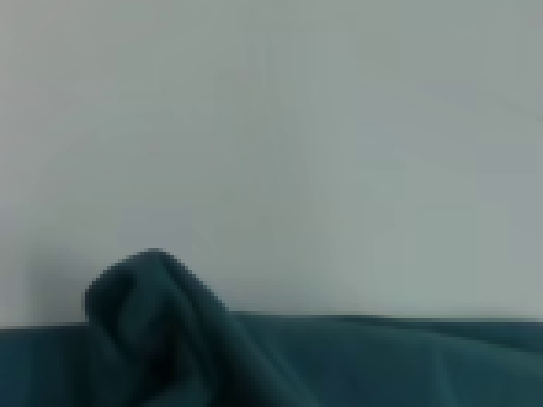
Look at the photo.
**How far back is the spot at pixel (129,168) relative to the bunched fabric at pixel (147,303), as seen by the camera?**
Looks like 6.4 cm.

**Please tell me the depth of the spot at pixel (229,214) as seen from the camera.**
Estimated at 33.0 cm.

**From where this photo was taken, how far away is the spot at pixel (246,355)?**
The spot at pixel (246,355) sits about 25.5 cm away.

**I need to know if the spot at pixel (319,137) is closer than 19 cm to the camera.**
no

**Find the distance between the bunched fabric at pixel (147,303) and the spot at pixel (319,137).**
I get 13.7 cm.

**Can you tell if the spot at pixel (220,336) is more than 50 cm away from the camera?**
no

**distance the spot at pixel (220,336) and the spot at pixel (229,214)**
approx 8.2 cm

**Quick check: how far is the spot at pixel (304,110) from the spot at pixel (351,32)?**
Estimated: 5.3 cm.

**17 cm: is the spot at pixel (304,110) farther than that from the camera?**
yes

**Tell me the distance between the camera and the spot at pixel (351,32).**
About 41.6 cm.

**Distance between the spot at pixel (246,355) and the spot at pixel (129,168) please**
Close to 8.1 cm.

